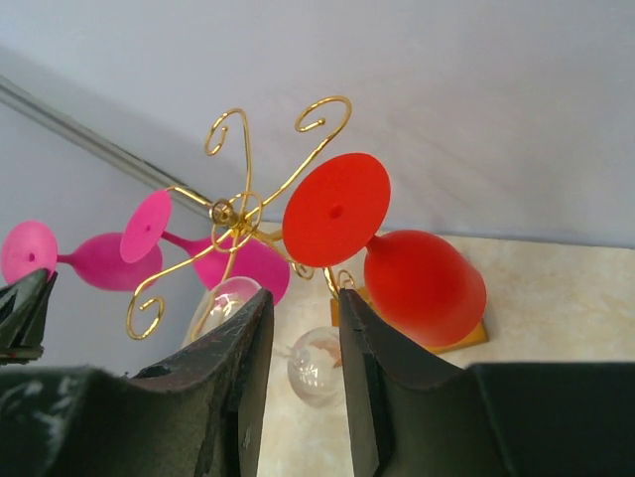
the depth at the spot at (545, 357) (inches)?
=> 17 inches
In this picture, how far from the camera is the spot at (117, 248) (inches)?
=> 19 inches
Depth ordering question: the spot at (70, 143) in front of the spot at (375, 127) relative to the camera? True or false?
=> false
